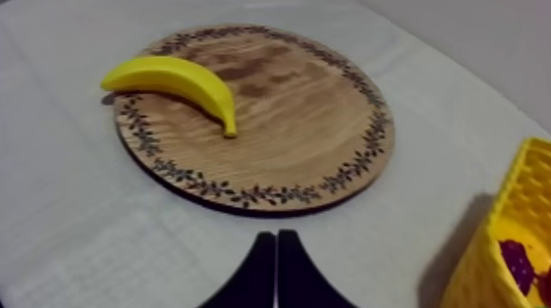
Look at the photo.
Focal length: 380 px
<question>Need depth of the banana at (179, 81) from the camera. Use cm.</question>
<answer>36.6 cm</answer>
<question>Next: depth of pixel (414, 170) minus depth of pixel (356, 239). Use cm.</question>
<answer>7.2 cm</answer>
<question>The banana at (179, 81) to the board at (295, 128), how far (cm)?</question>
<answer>12.6 cm</answer>
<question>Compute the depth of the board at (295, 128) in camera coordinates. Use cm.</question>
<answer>38.9 cm</answer>
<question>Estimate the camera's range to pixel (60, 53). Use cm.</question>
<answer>41.0 cm</answer>
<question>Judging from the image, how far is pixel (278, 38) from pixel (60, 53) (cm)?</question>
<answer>28.6 cm</answer>
